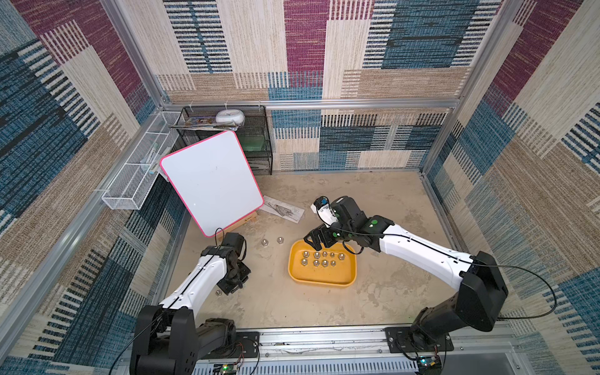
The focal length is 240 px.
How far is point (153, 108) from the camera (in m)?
0.917
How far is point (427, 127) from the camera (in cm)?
108.3
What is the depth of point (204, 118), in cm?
95.7
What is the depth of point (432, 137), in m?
1.123
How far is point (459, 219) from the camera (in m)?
1.010
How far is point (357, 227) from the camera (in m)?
0.627
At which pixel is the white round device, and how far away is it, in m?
(234, 117), 0.902 m
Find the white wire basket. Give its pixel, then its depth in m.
(127, 190), 0.712 m
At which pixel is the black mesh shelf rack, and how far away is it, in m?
(200, 124), 0.927 m
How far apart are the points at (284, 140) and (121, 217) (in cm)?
69.7
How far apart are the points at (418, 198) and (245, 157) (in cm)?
81.4
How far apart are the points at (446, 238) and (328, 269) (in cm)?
52.4
